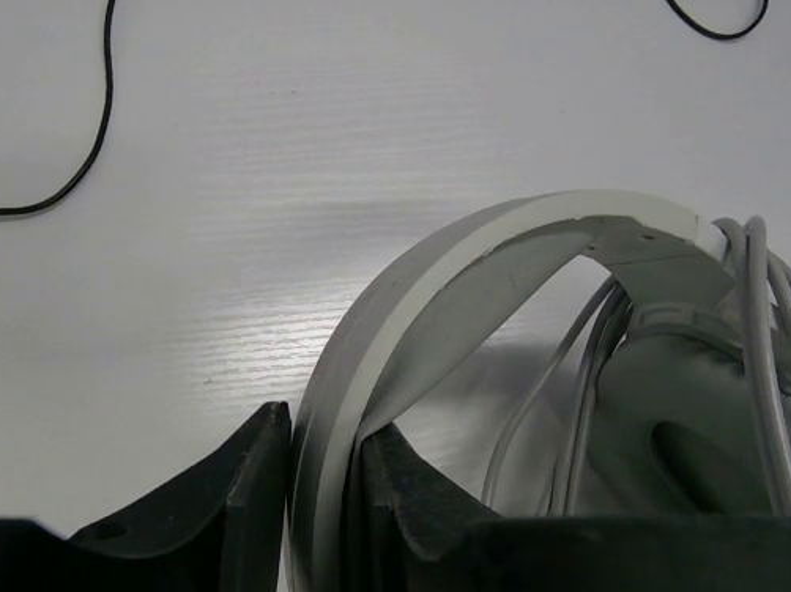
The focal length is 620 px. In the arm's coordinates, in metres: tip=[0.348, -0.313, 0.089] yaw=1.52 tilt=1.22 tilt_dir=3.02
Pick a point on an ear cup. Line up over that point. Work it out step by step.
Ear cup: pixel (673, 430)
Going straight down, the gripper lands at: (322, 415)
Gap right in the picture ~ 0.116 m
Gap up in the picture ~ 0.004 m
Picture right, in the arm's axes = (cos(yaw), sin(yaw)) = (cos(1.52), sin(1.52)) = (0.051, 0.999)
Picture up, in the arm's axes = (-sin(yaw), cos(yaw)) = (-0.999, 0.051)
Move = gap right * picture right + gap up * picture up = 0.116 * (0.051, 0.999) + 0.004 * (-0.999, 0.051) = (0.002, 0.116) m
Goal = tip + move = (0.348, -0.313) + (0.002, 0.116) = (0.350, -0.197) m
Distance to move = sqrt(0.002**2 + 0.116**2) = 0.116 m
Lined up before moving (within 0.02 m)? 0.116 >= 0.02, so no
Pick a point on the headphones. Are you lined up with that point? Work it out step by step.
Headphones: pixel (708, 411)
Going straight down, the gripper lands at: (322, 415)
Gap right in the picture ~ 0.112 m
Gap up in the picture ~ 0.006 m
Picture right, in the arm's axes = (cos(yaw), sin(yaw)) = (cos(1.52), sin(1.52)) = (0.051, 0.999)
Picture up, in the arm's axes = (-sin(yaw), cos(yaw)) = (-0.999, 0.051)
Move = gap right * picture right + gap up * picture up = 0.112 * (0.051, 0.999) + 0.006 * (-0.999, 0.051) = (0.000, 0.112) m
Goal = tip + move = (0.348, -0.313) + (0.000, 0.112) = (0.348, -0.201) m
Distance to move = sqrt(0.000**2 + 0.112**2) = 0.112 m
Lined up (within 0.02 m)? 0.112 >= 0.02, so no
